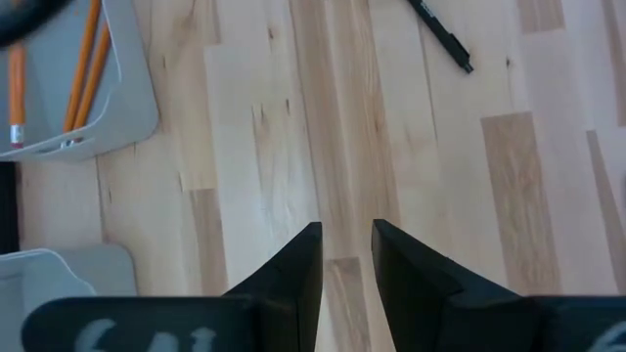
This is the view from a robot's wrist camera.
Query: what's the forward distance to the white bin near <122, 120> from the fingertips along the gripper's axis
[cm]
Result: around 18.4cm
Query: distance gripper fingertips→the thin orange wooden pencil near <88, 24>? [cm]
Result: around 38.2cm
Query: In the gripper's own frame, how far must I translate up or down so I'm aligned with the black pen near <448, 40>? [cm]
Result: up by 7.8cm
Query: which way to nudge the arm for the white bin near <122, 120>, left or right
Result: left
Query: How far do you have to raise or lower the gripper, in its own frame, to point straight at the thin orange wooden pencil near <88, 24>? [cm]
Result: up by 9.6cm
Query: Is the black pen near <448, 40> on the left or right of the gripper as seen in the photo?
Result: right
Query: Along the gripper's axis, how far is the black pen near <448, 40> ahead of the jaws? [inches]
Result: around 9.1in
